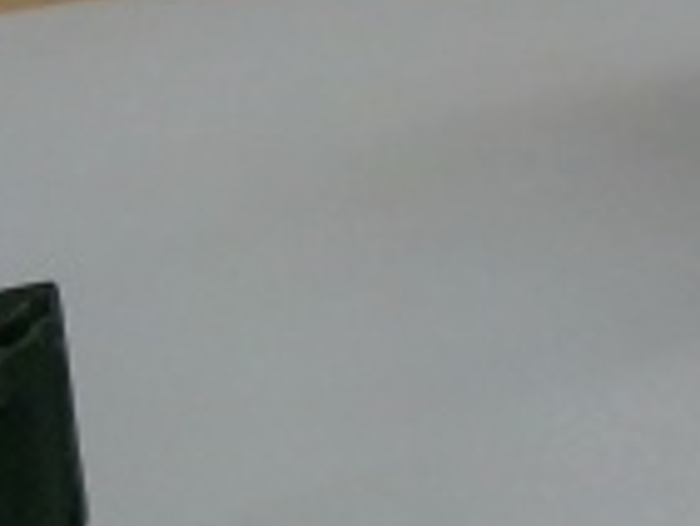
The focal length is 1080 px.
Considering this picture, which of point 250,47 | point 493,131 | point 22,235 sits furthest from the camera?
point 250,47

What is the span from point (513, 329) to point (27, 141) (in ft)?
0.524

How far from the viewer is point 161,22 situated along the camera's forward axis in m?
0.389

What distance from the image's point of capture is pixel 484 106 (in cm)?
33.0

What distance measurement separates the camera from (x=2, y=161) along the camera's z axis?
31.9 centimetres

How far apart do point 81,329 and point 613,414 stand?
12.2cm

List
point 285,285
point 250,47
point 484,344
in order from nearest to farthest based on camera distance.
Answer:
1. point 484,344
2. point 285,285
3. point 250,47

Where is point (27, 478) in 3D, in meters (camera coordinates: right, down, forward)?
(-0.024, 0.016, 0.085)

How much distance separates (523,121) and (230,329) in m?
0.119

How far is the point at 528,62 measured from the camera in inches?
13.89

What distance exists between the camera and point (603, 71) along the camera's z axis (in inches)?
13.64

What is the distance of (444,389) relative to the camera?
0.233 metres

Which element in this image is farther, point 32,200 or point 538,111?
point 538,111

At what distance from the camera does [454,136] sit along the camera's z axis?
1.045 feet

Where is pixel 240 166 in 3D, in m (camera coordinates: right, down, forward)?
(-0.029, -0.027, 0.311)

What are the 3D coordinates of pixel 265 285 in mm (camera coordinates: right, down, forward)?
(-19, 5, 266)

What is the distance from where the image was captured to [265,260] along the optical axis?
27.5cm

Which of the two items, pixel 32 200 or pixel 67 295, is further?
pixel 32 200

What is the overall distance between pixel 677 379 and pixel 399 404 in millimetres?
61

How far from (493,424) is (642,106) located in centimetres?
14.4

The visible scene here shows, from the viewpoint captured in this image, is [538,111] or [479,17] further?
[479,17]

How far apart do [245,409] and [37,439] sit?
0.486 ft

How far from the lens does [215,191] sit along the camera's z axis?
301mm
